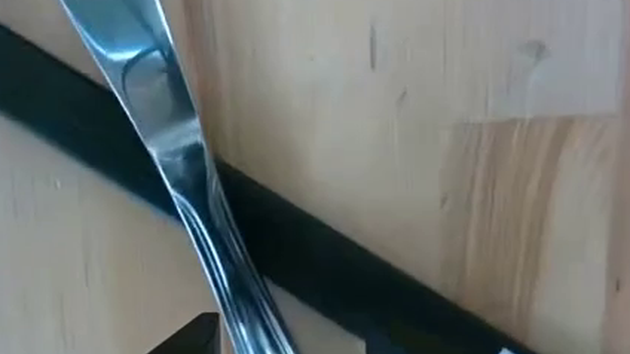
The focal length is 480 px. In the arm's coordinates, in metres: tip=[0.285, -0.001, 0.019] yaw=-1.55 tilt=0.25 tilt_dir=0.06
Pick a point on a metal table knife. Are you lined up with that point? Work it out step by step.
Metal table knife: pixel (115, 9)
Going straight down, the gripper lands at: (293, 319)
Offset right in the image ≈ -0.040 m
Offset up in the image ≈ 0.073 m
Image right, in the arm's axes = (cos(yaw), sin(yaw)) = (cos(-1.55), sin(-1.55)) = (0.021, -1.000)
Image up, in the arm's axes = (-sin(yaw), cos(yaw)) = (1.000, 0.021)
Move = offset right * image right + offset up * image up = -0.040 * (0.021, -1.000) + 0.073 * (1.000, 0.021) = (0.072, 0.042) m
Target = tip + move = (0.285, -0.001) + (0.072, 0.042) = (0.357, 0.041) m
Length of the move = sqrt(0.072^2 + 0.042^2) = 0.083 m
Lined up (within 0.02 m)? 0.083 >= 0.02, so no
